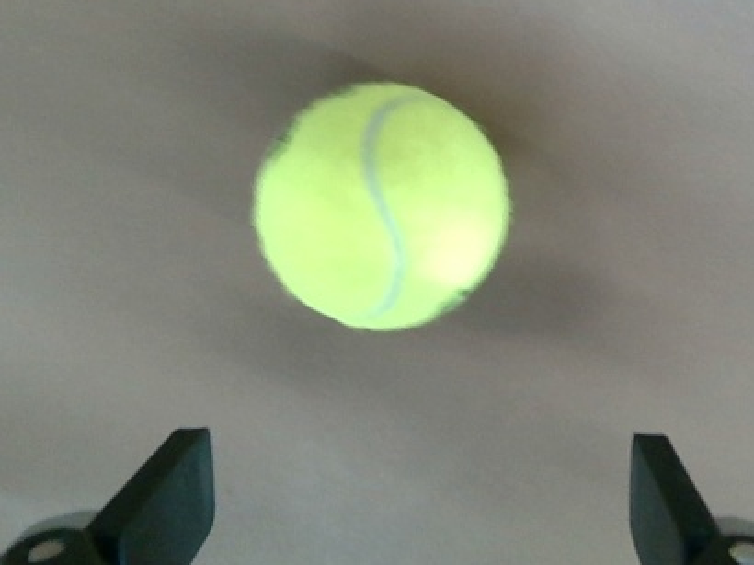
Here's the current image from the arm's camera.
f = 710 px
For alignment with the tennis ball, the direction of travel is left.
The camera sees the tennis ball at a depth of 6.8 inches.
The gripper, to aim squarely at the tennis ball, must move in the image up.
